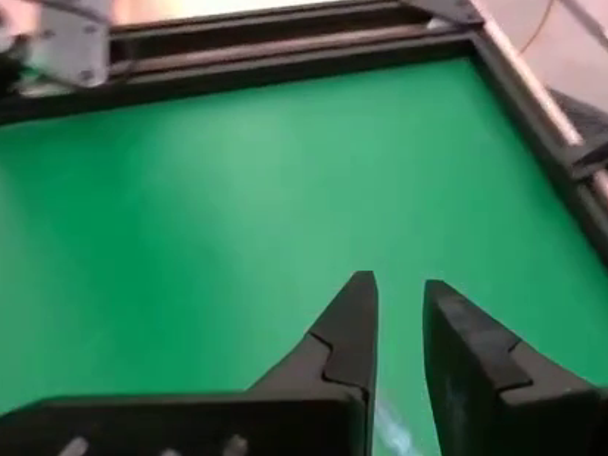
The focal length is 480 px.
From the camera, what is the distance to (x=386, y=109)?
0.35 metres

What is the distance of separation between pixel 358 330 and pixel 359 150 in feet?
0.87

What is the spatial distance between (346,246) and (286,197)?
53mm

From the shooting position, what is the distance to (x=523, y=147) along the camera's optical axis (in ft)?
1.10

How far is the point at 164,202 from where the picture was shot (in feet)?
1.02

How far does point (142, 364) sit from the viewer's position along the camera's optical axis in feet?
0.84

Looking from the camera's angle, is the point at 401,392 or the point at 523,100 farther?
the point at 523,100

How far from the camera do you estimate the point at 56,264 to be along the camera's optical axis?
29.3cm

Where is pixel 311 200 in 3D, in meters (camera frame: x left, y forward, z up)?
(-0.005, 0.310, 0.018)

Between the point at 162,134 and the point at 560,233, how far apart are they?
0.908 ft

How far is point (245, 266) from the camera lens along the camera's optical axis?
28.8 centimetres

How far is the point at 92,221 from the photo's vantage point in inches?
12.01

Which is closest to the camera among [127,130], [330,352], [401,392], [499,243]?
[330,352]

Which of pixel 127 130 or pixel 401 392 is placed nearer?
pixel 401 392

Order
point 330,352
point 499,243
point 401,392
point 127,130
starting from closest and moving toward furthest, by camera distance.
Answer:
point 330,352 → point 401,392 → point 499,243 → point 127,130

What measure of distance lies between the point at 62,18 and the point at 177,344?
0.22m

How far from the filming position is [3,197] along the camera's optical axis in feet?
1.04

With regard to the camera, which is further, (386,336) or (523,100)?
(523,100)

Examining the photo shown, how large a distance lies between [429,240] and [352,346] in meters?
0.23

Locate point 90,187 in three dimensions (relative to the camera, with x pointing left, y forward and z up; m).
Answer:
(0.135, 0.319, 0.026)

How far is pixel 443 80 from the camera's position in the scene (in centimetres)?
37.0

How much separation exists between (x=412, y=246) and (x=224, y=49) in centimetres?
20.9

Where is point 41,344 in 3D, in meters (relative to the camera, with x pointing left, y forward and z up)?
(0.136, 0.265, -0.061)
